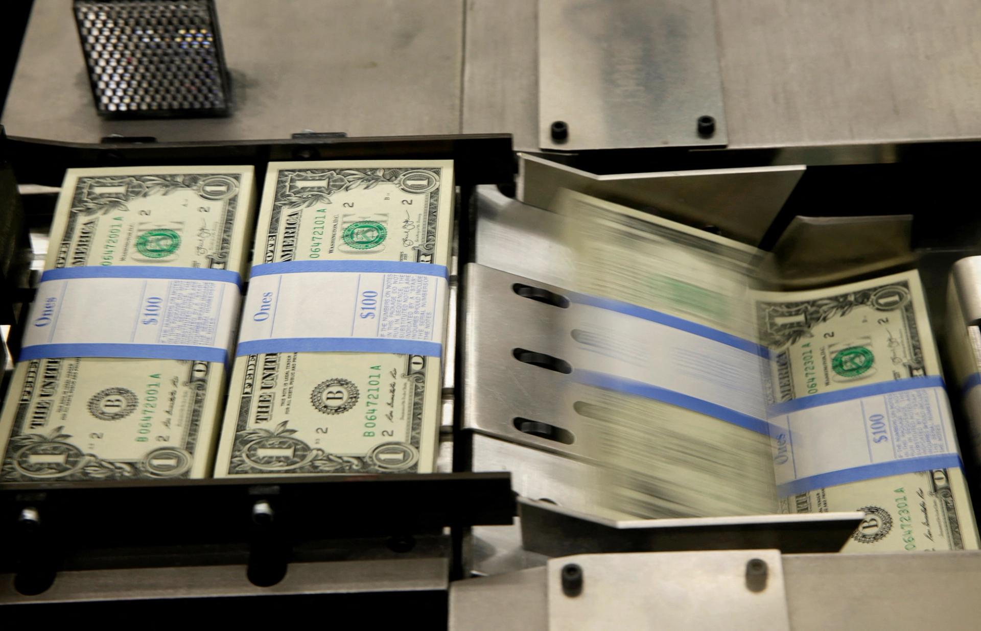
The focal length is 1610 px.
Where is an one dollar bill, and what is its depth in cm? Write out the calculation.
Position in the image: (342, 384)
Edges: (315, 472), (374, 164)
Size in the image = sqrt((374 - 315)**2 + (472 - 164)**2) = 314 px
True size ~ 10.8 cm
Distance = focal length * true size / size in the image = 1610 * 10.8 / 314 = 55.4 cm
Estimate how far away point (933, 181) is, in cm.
64.3
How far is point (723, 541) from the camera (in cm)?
53.4
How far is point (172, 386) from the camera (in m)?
0.554
